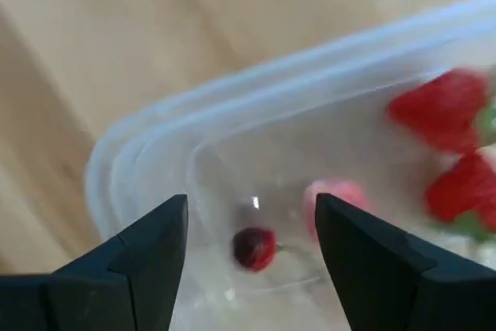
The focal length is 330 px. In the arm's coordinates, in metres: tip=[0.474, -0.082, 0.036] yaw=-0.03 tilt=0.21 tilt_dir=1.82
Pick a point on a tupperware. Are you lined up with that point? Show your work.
Tupperware: at (282, 126)
Where the gripper would land: (250, 183)
Error right in the picture: about 0.013 m
Error up in the picture: about 0.025 m
Picture right, in the arm's axes = (cos(yaw), sin(yaw)) = (cos(-0.03), sin(-0.03)) = (1.000, -0.030)
Picture up, in the arm's axes = (-sin(yaw), cos(yaw)) = (0.030, 1.000)
Move = error right * picture right + error up * picture up = 0.013 * (1.000, -0.030) + 0.025 * (0.030, 1.000) = (0.014, 0.025) m
New position = tip + move = (0.474, -0.082) + (0.014, 0.025) = (0.488, -0.057) m
Distance to move = sqrt(0.014^2 + 0.025^2) = 0.029 m
Lined up (within 0.02 m)? 0.029 >= 0.02, so no
